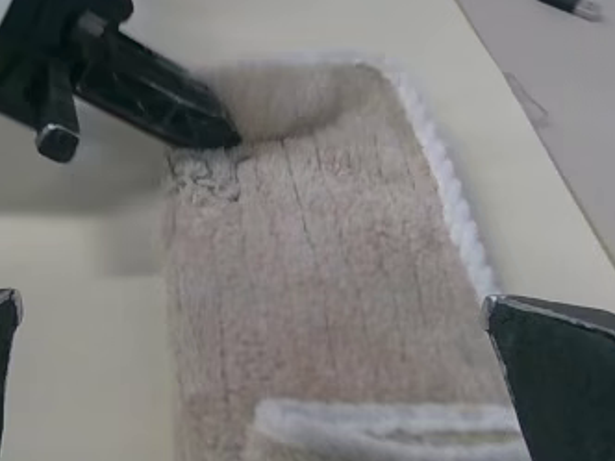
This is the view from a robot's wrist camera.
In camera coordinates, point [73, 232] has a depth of 10.4 inches.
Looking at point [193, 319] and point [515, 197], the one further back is point [515, 197].
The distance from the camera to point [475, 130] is 13.6 inches.
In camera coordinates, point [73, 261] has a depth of 10.0 inches.
